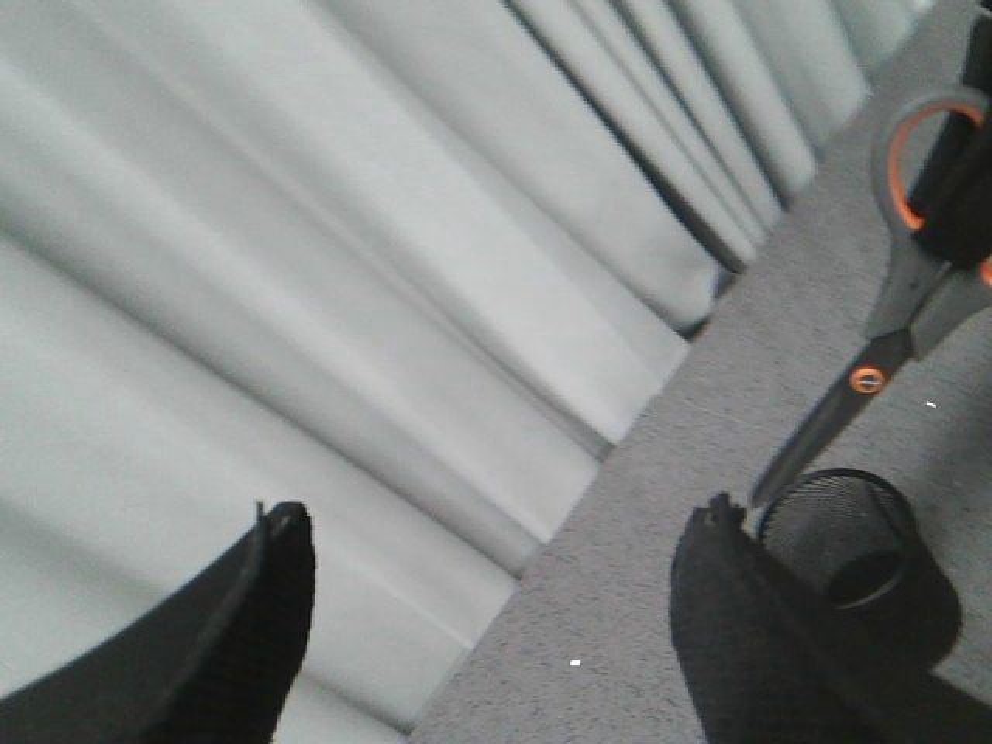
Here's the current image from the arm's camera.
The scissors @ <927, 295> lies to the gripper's right.
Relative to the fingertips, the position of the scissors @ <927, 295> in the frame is higher.
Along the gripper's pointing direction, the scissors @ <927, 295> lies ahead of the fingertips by 6.6 inches.
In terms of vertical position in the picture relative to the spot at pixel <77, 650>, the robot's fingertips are further up.
